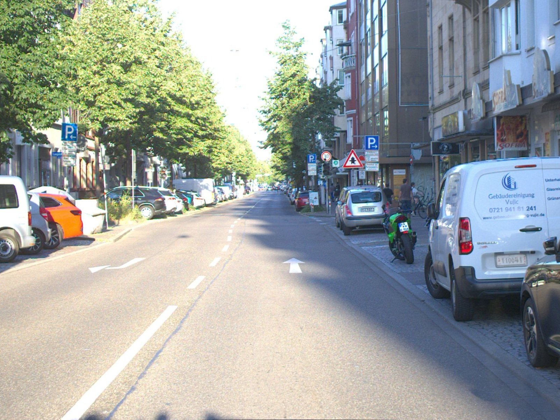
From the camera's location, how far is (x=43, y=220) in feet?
94.0

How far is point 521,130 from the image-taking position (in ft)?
102

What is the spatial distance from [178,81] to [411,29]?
1389 centimetres

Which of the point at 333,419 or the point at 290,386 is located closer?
the point at 333,419

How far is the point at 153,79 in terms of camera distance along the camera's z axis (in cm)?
5894

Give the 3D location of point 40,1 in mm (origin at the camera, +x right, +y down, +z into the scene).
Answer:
(-6643, -5725, 33247)

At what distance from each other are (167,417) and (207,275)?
14.0 m

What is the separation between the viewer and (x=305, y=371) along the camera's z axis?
33.7 feet

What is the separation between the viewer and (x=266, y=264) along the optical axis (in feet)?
83.6

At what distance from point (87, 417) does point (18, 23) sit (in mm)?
24913

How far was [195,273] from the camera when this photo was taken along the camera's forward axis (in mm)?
22345

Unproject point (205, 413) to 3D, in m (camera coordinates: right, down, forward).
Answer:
(-0.52, 1.41, 8.40)

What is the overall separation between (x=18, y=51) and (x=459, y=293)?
20.9m

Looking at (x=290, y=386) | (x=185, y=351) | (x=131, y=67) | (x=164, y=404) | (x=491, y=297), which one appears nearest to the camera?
(x=164, y=404)

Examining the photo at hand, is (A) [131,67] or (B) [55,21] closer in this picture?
(B) [55,21]

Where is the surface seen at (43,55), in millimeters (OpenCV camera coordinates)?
(-6293, -4073, 31929)

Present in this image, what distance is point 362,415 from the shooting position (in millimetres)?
8347

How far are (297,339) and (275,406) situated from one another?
13.0 feet

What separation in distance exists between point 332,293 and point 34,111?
17.1 metres

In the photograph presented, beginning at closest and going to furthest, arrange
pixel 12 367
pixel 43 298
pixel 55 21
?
pixel 12 367 → pixel 43 298 → pixel 55 21

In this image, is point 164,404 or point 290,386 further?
point 290,386

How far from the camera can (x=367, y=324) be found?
1394 cm

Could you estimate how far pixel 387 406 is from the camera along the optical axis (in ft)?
28.5
